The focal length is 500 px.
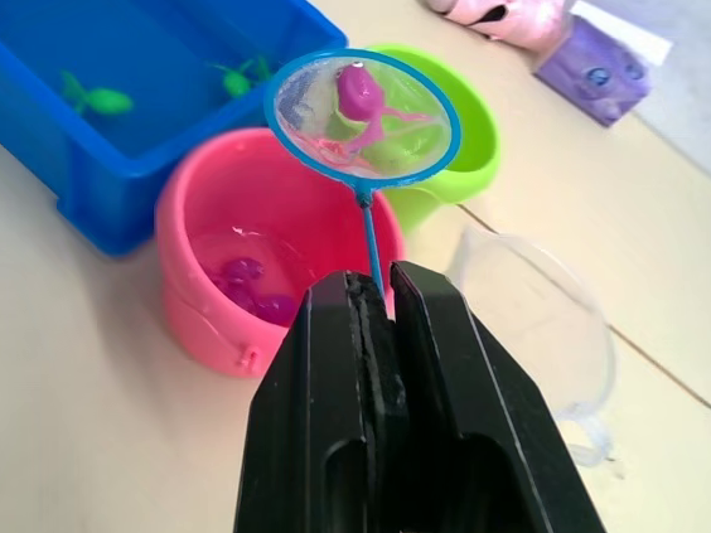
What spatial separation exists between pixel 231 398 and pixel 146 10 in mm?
269

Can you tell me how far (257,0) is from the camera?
322 millimetres

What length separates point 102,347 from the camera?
8.99 inches

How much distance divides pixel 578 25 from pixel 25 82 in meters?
0.579

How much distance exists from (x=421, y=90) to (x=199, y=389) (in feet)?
0.556

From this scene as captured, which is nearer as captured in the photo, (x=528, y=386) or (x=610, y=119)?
(x=528, y=386)

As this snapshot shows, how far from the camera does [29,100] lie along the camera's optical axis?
202mm

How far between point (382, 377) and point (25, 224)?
244mm

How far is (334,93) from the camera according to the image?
0.191 meters

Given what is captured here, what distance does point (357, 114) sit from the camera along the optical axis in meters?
0.190

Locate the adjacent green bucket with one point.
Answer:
[473, 145]

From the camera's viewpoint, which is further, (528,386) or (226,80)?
(226,80)

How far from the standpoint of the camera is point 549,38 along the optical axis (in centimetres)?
57.4

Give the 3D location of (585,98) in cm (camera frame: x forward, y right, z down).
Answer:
(57.4, 26.7, -19.5)

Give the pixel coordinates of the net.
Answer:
(362, 116)

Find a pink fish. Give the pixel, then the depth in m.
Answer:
(357, 90), 0.191 m

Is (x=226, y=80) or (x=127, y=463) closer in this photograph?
(x=127, y=463)

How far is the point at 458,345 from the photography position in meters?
0.065

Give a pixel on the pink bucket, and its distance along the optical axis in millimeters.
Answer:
(266,260), 271 millimeters

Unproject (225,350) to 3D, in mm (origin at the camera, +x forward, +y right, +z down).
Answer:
(212, -56, 36)

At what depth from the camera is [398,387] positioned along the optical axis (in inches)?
2.57
